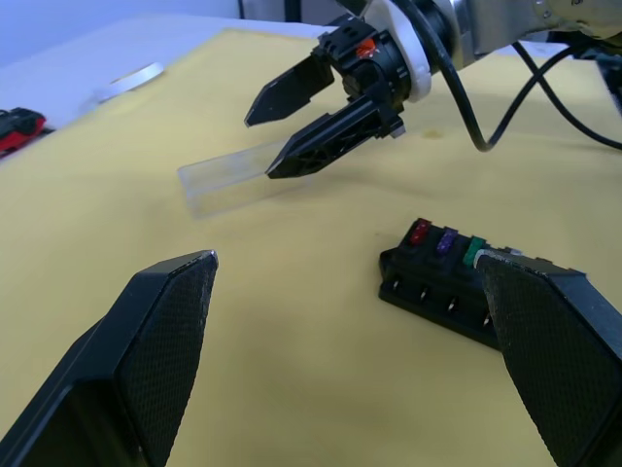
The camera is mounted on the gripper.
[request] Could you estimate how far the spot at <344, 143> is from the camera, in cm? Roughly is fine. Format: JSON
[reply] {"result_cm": 23}
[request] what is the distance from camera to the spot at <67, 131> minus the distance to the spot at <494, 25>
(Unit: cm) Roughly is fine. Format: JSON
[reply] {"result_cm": 15}
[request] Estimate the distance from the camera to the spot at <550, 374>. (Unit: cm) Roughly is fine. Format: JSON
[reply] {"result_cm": 7}
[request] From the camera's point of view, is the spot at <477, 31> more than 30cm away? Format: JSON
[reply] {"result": false}
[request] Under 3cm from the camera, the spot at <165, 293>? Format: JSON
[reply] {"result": false}
